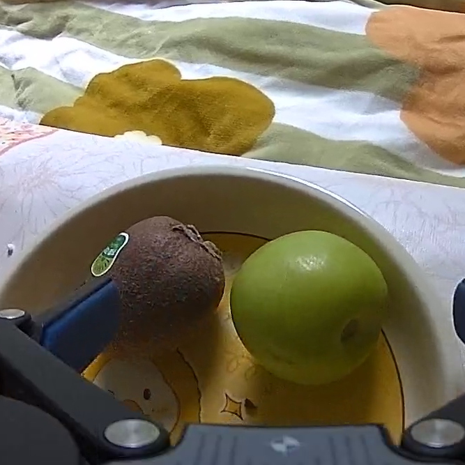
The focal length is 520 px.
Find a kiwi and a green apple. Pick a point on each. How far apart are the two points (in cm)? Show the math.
Kiwi: pixel (169, 273), depth ≈ 17.9 cm
Green apple: pixel (308, 298), depth ≈ 16.0 cm
Difference across the image ≈ 4.9 cm
Depth difference = 17.9 − 16.0 = 1.9 cm
Total distance = √(difference across the image² + depth difference²) = √(4.9² + 1.9²) = 5.3 cm
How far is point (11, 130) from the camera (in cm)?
34.5
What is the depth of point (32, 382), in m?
0.066
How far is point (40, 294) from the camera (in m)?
0.210
